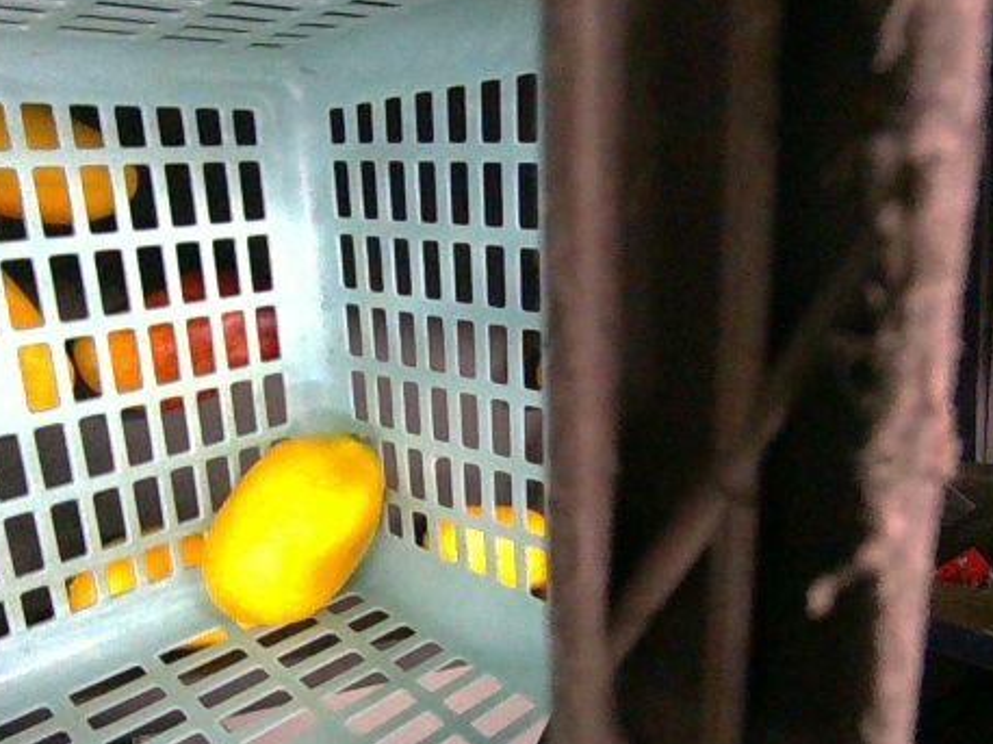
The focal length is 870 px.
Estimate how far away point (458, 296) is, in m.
0.299
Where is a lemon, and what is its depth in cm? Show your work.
Location: (293, 530)
Endpoints: (234, 619), (356, 437)
Apparent size = √((356 − 234)² + (619 − 437)²) = 219 px
Physical size ≈ 8.1 cm
Distance from the camera = focal length × physical size / apparent size = 870 × 8.1 / 219 = 32.2 cm
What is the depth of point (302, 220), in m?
0.333
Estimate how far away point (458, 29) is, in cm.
26.5
